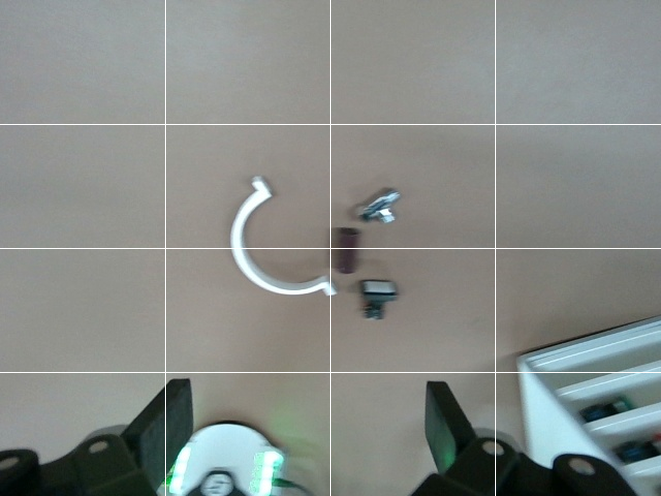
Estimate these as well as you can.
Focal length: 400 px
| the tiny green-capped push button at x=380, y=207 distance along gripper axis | 39.3 centimetres |
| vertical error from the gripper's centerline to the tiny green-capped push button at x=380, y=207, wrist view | up 9.0 centimetres |
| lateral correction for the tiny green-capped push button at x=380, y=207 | right |
